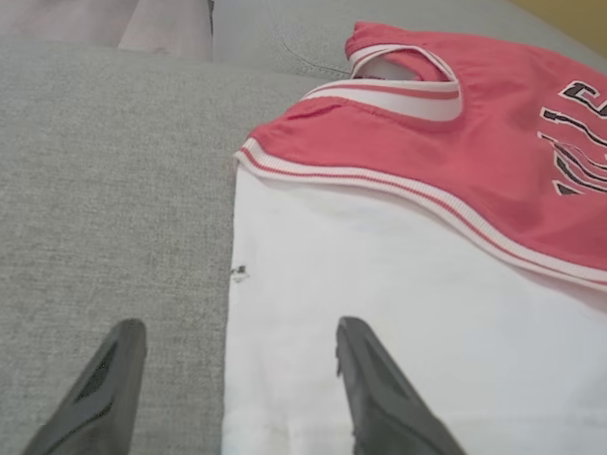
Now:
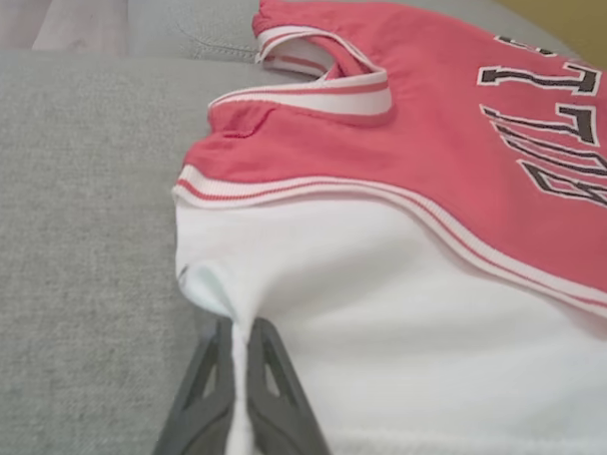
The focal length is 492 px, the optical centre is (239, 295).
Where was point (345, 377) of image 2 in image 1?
[537, 380]
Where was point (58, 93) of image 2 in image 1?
[220, 99]
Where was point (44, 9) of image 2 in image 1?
[128, 14]
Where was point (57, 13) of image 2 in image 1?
[140, 19]
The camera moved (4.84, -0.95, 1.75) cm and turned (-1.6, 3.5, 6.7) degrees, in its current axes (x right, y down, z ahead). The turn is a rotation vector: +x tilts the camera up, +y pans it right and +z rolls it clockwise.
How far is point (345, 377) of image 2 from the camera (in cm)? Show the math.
In image 1: (537, 380)
Lens distortion: small
With the camera's turn undone = (537, 380) rotated by (1.6, -3.5, -6.7) degrees = (503, 331)
Disparity in x = 503 - 345 = 158 px
Pixels from centre = 503 - 239 = 264 px
Depth = (focal length · move right - pixels from centre · move ahead) / disparity = (492 · 4.84 - 264 · 1.75) / 158 = (2381.28 - 462) / 158 = 1919.28 / 158 = 12.1 cm
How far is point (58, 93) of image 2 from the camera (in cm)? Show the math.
In image 1: (220, 99)
Lens distortion: small
With the camera's turn undone = (220, 99) rotated by (1.6, -3.5, -6.7) degrees = (165, 87)
Disparity in x = 165 - 58 = 107 px
Pixels from centre = 165 - 239 = -74 px
Depth = (focal length · move right - pixels from centre · move ahead) / disparity = (492 · 4.84 - (-74) · 1.75) / 107 = (2381.28 - (-129.5)) / 107 = 2510.78 / 107 = 23.5 cm
